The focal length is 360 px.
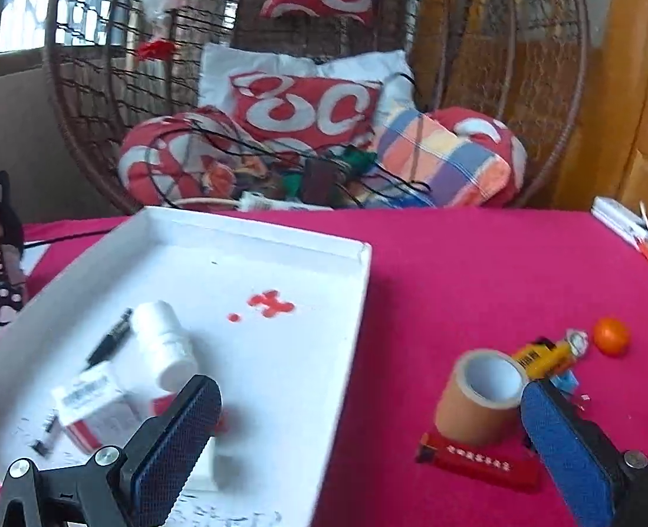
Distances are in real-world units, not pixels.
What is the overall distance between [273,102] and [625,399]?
0.84 meters

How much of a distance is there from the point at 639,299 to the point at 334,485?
0.45 metres

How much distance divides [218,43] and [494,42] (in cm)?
71.8

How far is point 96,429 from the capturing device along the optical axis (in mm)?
170

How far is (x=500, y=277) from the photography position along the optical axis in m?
0.37

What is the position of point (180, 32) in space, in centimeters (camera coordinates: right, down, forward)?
(-37.8, -57.4, 72.4)

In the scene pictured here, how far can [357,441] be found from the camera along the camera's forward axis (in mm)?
204

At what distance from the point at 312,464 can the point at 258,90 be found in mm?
799

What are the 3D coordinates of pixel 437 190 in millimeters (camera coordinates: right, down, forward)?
(185, -123, 573)

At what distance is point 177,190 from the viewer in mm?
450

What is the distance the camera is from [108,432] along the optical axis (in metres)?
0.18

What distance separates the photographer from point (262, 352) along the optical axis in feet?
0.85

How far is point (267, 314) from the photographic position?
297 millimetres

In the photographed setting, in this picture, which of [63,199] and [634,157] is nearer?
[634,157]

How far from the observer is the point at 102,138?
1.599ft

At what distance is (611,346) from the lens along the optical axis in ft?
0.83

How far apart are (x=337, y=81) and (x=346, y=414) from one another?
83.7 cm

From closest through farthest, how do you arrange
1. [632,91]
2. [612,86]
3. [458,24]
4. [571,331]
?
[571,331]
[632,91]
[612,86]
[458,24]

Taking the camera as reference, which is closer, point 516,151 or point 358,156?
point 516,151

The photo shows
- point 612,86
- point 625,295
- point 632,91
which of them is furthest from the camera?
point 612,86

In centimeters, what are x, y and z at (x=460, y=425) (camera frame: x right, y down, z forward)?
(8.1, 9.8, 19.2)

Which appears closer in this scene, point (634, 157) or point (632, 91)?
point (632, 91)
